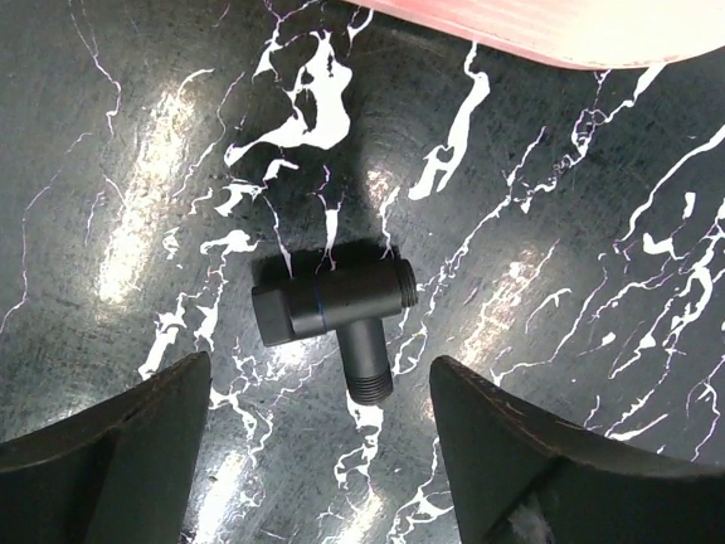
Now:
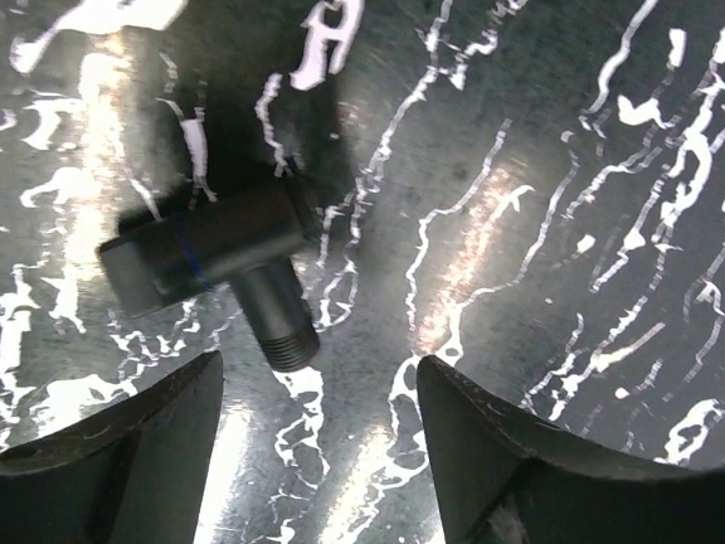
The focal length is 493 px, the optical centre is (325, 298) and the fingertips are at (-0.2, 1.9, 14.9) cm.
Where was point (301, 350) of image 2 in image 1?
[380, 389]
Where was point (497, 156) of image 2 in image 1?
[547, 264]
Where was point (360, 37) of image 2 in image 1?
[461, 170]
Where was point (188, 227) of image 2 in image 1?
[322, 285]
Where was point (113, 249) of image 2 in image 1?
[266, 293]
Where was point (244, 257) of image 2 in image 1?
[358, 312]
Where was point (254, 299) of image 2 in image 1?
[355, 344]
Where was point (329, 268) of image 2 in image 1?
[407, 330]
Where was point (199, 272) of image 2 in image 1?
[323, 319]
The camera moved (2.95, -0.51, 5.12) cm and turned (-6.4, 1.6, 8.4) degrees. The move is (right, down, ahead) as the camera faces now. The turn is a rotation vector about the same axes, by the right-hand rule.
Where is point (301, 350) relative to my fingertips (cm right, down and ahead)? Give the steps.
Match in image 1: (380, 389)
Lens distortion: small
Without the rotation = (380, 389) rotated by (6.4, -1.6, -8.4) degrees = (374, 325)
Disparity in x = 374 - 301 = 73 px
Pixels from centre = 374 - 325 = 49 px
Depth = (focal length × move right - pixels from centre × move ahead) / disparity = (493 × 2.95 - 49 × 5.12) / 73 = (1454.35 - 250.88) / 73 = 1203.47 / 73 = 16.5 cm
Right of the camera = (x - centre x) × depth / focal length = (301 - 325) × 16.5 / 493 = -0.8 cm
Down from the camera = (y - centre y) × depth / focal length = (350 - 298) × 16.5 / 493 = 1.7 cm
Offset = (right, down, depth) - fingertips = (-0.8, 1.7, 16.5) - (-0.2, 1.9, 14.9) = (-0.6, -0.2, 1.6) cm
Between the fingers? maybe
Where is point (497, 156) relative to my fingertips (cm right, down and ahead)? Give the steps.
Match in image 1: (547, 264)
Lens distortion: small
Without the rotation = (547, 264) rotated by (6.4, -1.6, -8.4) degrees = (523, 177)
Disparity in x = 523 - 497 = 26 px
Pixels from centre = 523 - 325 = 198 px
Depth = (focal length × move right - pixels from centre × move ahead) / disparity = (493 × 2.95 - 198 × 5.12) / 26 = (1454.35 - 1013.76) / 26 = 440.59 / 26 = 16.9 cm
Right of the camera = (x - centre x) × depth / focal length = (497 - 325) × 16.9 / 493 = 5.9 cm
Down from the camera = (y - centre y) × depth / focal length = (156 - 298) × 16.9 / 493 = -4.9 cm
Offset = (right, down, depth) - fingertips = (5.9, -4.9, 16.9) - (-0.2, 1.9, 14.9) = (6.1, -6.8, 2.0) cm
Between the fingers? no
